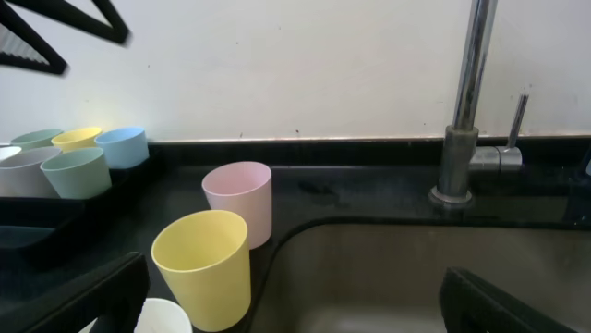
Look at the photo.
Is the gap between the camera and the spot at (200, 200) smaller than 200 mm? No.
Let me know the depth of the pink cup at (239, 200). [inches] Approximately 11.9 in.
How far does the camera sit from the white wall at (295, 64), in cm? Approximately 44.7 cm.
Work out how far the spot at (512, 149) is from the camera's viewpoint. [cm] Approximately 35.2 cm.
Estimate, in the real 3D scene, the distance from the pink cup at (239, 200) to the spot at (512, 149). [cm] Approximately 32.0 cm.
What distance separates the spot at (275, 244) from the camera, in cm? Approximately 34.7 cm.
